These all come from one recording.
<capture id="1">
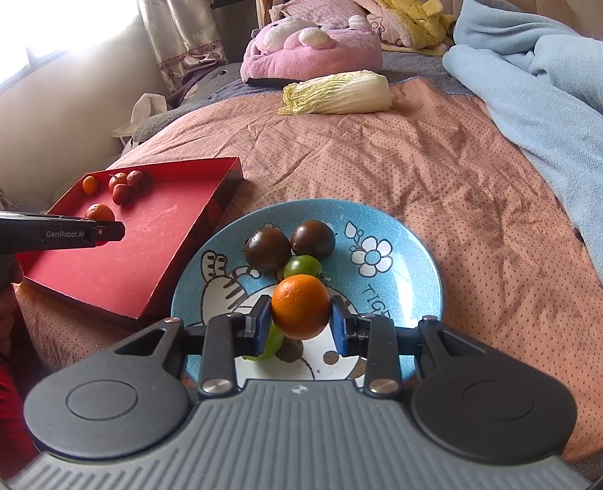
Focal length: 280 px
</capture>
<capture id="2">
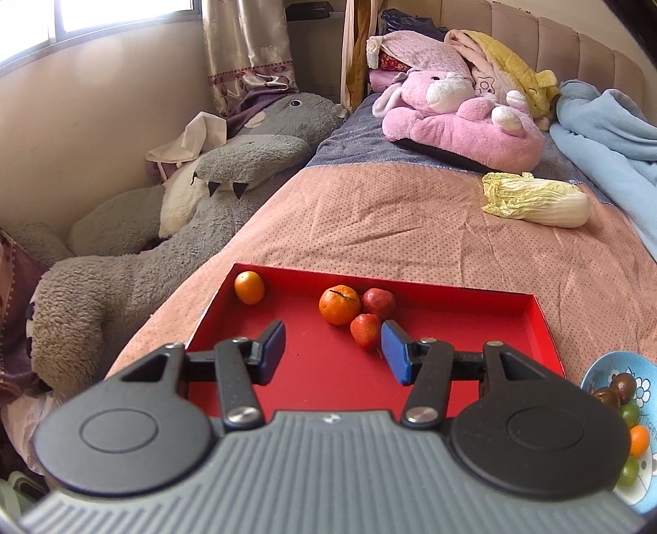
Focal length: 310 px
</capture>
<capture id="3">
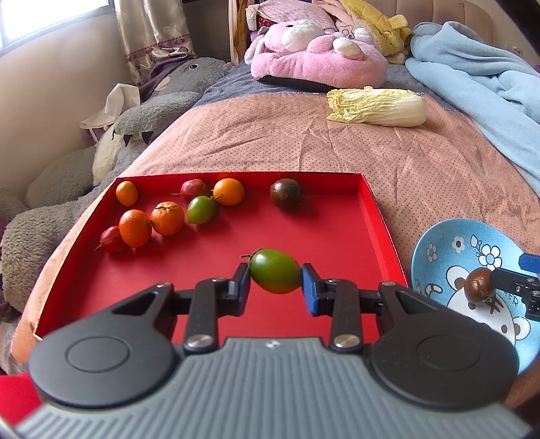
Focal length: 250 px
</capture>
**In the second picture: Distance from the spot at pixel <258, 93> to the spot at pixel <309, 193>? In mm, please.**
975

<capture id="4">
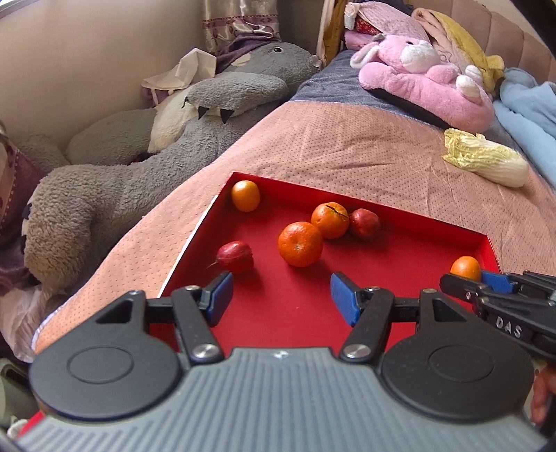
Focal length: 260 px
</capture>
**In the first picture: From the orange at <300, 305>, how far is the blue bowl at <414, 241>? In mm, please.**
134

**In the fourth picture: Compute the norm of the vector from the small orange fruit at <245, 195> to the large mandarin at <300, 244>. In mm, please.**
84

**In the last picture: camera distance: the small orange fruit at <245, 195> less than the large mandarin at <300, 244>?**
no

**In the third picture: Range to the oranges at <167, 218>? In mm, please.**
251

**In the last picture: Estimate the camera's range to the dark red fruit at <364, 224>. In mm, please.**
256

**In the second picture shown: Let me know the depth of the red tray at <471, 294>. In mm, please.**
296

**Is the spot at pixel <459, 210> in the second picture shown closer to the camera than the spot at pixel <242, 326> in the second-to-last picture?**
no

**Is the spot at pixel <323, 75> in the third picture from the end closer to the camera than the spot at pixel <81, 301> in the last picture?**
no

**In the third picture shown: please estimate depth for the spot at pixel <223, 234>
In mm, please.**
269

